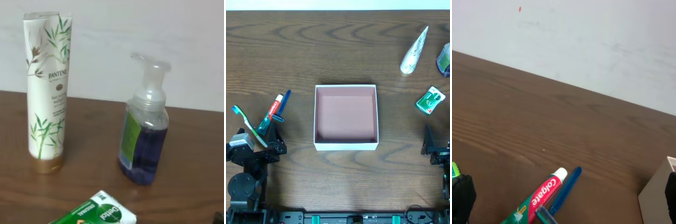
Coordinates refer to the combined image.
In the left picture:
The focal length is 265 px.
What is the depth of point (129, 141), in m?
0.365
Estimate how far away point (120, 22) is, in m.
0.532
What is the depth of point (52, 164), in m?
0.375
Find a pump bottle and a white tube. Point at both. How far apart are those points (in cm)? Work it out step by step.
Pump bottle: pixel (143, 136), depth ≈ 33.5 cm
White tube: pixel (46, 86), depth ≈ 31.3 cm
Offset across the image ≈ 13.4 cm
Depth offset = 33.5 - 31.3 = 2.2 cm
Total distance = √(offset across the image² + depth offset²) = √(13.4² + 2.2²) = 13.6 cm
